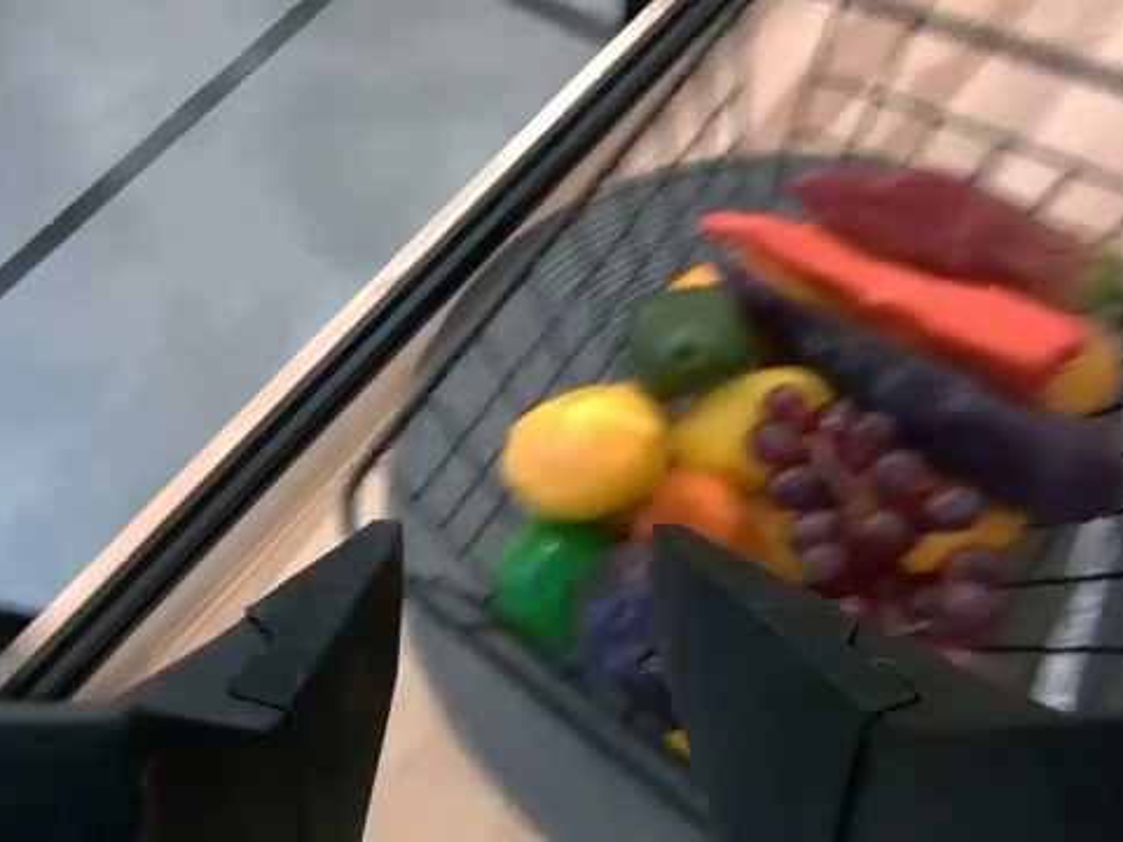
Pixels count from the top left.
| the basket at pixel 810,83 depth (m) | 0.420 |
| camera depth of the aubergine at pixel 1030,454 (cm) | 24.9 |
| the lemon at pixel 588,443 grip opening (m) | 0.064 |
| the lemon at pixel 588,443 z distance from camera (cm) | 26.4 |
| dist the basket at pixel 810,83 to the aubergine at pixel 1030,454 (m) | 0.264 |
